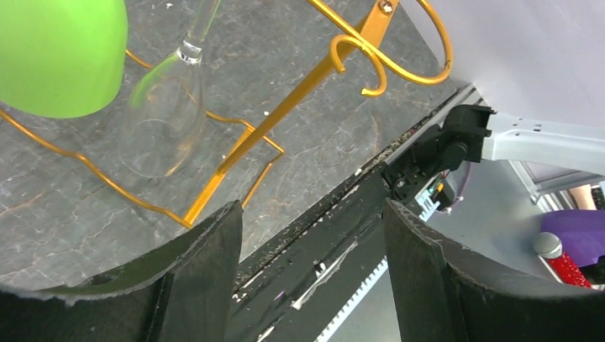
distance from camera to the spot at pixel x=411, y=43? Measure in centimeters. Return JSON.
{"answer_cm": 76.9}
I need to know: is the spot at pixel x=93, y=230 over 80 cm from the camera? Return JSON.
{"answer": false}
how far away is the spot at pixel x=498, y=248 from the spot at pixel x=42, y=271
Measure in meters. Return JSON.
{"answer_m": 0.728}
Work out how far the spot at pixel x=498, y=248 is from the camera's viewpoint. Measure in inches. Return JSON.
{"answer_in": 27.7}
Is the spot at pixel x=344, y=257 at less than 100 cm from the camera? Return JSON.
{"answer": true}
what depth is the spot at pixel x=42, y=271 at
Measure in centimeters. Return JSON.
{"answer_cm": 36.4}
